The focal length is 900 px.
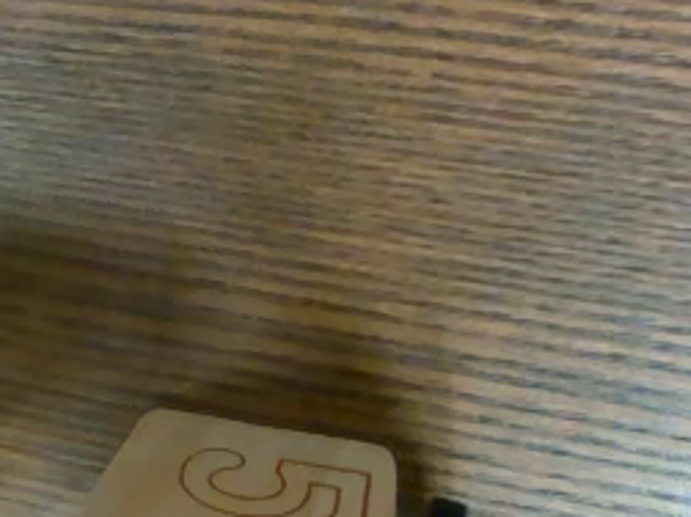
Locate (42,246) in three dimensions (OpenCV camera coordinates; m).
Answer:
(-0.035, -0.002, 0.100)

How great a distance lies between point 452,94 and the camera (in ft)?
0.30

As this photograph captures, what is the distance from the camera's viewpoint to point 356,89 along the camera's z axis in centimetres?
9.3

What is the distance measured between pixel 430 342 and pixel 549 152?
0.02 meters

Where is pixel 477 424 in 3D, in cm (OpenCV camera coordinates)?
(1.4, 1.8, 10.3)

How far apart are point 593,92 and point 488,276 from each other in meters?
0.02

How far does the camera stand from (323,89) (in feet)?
0.31

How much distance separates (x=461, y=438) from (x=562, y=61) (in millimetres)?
41

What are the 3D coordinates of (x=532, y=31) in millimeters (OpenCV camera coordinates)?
(17, -22, 91)

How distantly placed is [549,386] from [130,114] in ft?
0.18

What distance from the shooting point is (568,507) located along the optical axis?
0.343 ft

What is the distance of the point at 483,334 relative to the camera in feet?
0.33

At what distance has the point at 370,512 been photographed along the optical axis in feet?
0.30

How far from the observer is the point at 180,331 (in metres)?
0.10

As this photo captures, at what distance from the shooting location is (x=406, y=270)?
0.10 m

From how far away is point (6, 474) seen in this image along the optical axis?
0.11 m

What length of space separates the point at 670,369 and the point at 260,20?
0.181ft

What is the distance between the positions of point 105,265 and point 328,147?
29 mm
